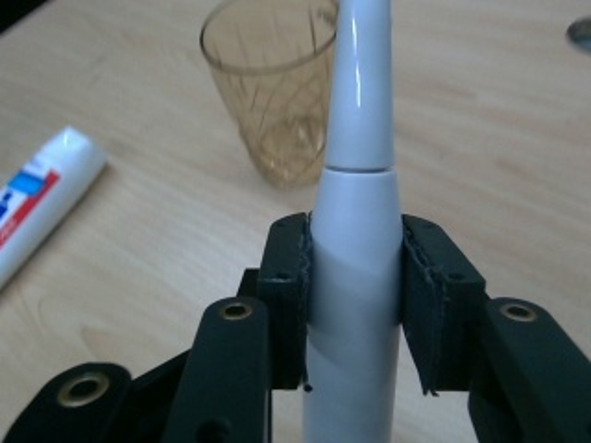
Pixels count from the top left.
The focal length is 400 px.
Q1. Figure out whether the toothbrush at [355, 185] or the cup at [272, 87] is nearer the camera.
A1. The toothbrush

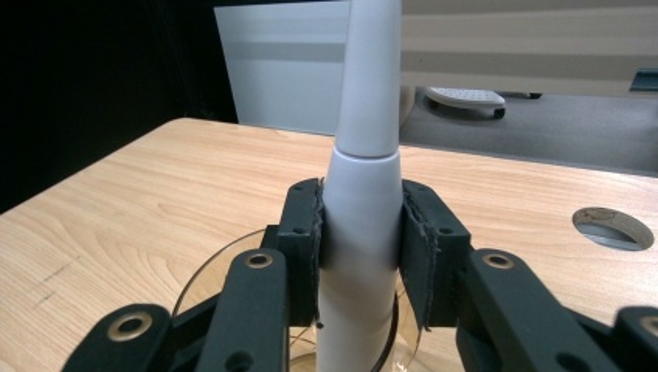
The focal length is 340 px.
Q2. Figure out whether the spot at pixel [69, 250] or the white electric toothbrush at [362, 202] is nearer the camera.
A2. The white electric toothbrush at [362, 202]

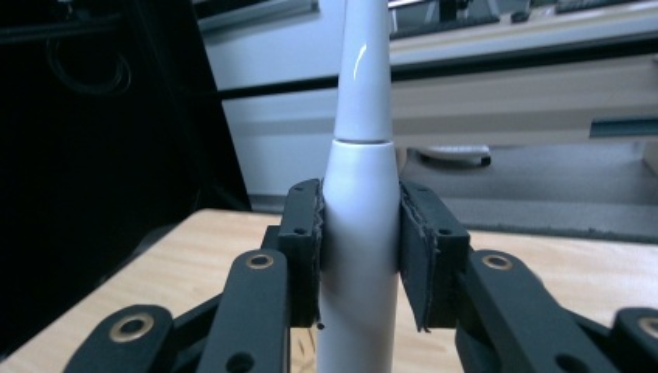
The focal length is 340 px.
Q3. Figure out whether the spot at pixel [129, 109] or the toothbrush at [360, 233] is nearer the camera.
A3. The toothbrush at [360, 233]

